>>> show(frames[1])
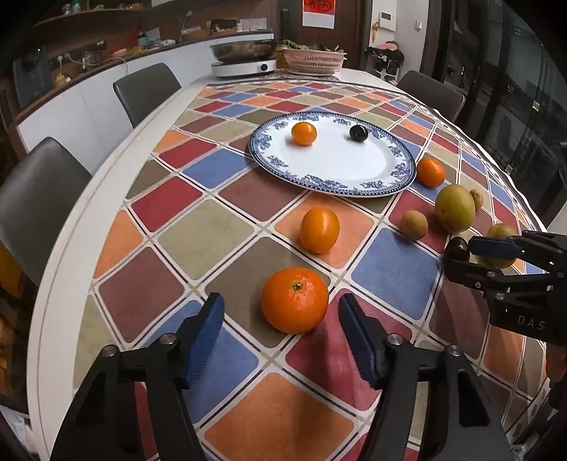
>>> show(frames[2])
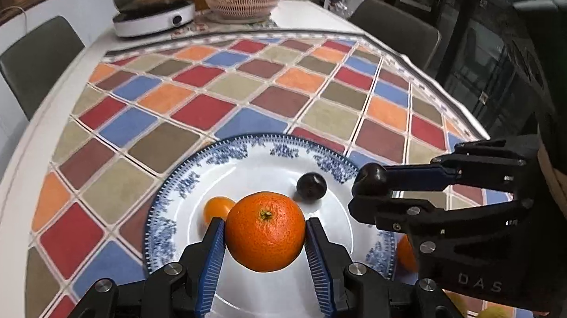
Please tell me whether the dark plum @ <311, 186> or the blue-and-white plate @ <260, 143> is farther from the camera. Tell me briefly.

The blue-and-white plate, by depth.

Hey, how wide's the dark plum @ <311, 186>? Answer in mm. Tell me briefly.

Best guess: 28 mm.

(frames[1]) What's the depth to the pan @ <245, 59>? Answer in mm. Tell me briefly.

Approximately 552 mm.

